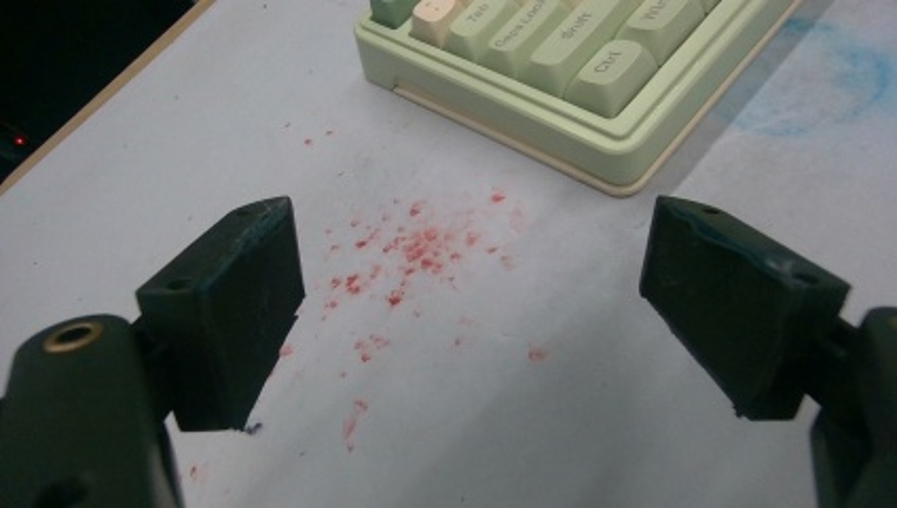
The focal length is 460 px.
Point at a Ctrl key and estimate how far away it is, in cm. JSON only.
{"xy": [618, 70], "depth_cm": 13.0}
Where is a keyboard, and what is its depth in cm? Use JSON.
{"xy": [587, 79], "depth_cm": 13.3}
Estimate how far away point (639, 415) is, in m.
0.112
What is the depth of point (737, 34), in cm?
13.4
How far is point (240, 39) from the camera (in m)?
0.310
